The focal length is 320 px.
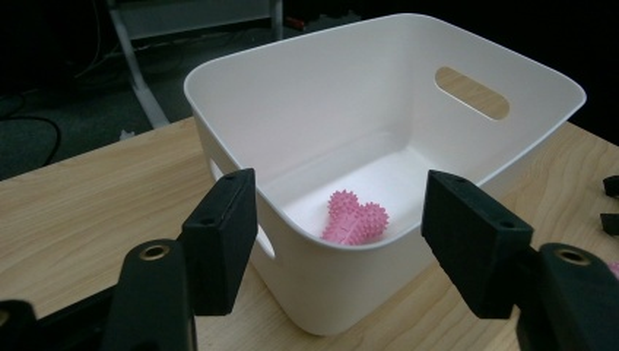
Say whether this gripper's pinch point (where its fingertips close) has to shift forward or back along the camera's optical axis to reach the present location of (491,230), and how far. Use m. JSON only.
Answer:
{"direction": "back", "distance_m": 0.044}

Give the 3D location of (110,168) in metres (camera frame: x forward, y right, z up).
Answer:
(0.342, -0.217, 0.008)

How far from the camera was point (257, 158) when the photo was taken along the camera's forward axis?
0.308 m

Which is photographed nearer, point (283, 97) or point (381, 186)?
point (283, 97)

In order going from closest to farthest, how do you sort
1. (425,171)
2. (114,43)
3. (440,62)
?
(440,62) → (425,171) → (114,43)

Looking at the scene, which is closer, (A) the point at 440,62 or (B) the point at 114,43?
(A) the point at 440,62

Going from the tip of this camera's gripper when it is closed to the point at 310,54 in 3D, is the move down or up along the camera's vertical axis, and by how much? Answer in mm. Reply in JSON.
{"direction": "up", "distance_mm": 115}

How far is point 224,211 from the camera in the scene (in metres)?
0.074

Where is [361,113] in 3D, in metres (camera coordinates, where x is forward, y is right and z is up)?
(0.364, 0.059, 0.072)

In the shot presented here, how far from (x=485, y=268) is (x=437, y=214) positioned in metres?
0.024

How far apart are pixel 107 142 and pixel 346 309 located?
143.9 cm

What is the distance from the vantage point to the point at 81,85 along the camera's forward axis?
61.75 inches

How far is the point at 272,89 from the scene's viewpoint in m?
0.276

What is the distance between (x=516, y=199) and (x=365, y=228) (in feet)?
0.650

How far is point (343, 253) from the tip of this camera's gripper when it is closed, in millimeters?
31

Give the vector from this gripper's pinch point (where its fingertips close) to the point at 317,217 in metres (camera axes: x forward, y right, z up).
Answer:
(0.200, -0.002, -0.033)

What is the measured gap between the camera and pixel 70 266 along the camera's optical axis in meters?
0.266

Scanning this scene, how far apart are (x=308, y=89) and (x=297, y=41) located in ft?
0.161

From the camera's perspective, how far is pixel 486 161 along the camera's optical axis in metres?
0.320

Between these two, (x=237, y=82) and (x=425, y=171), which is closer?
(x=237, y=82)

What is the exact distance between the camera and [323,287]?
16.3cm

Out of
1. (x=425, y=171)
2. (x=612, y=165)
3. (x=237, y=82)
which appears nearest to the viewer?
(x=237, y=82)

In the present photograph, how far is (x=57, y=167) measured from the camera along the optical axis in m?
0.337

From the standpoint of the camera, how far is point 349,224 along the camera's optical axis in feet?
0.911

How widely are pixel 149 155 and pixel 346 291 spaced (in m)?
0.291

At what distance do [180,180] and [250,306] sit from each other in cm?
15.8

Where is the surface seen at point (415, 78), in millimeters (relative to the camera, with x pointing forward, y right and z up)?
(351, 117, 108)
